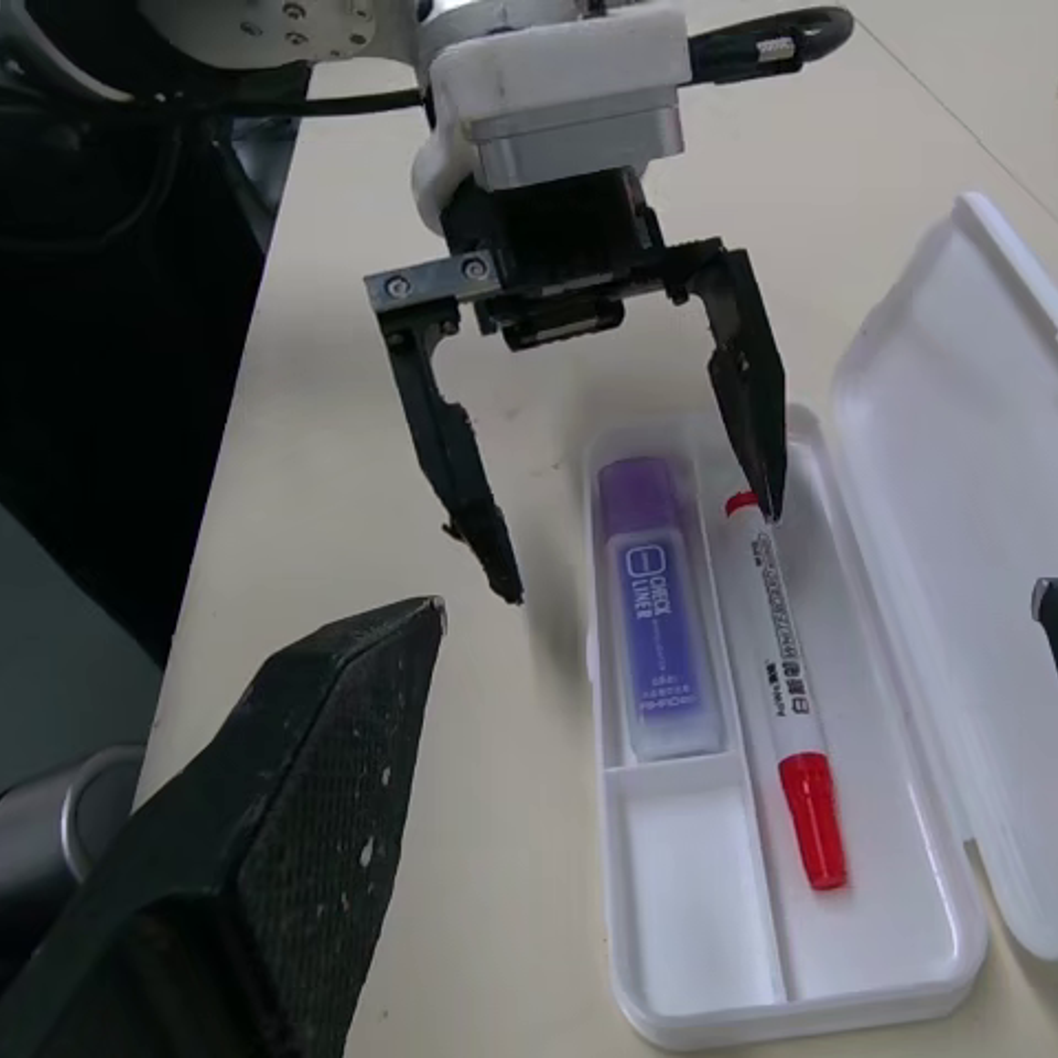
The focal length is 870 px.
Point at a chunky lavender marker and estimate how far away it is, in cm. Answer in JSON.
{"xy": [673, 710], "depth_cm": 25.3}
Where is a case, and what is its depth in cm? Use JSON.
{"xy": [995, 461], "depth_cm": 22.9}
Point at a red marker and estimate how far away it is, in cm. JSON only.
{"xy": [805, 770], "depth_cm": 23.7}
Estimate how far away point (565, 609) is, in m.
0.28
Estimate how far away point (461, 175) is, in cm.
21.9
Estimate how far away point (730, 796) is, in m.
0.24
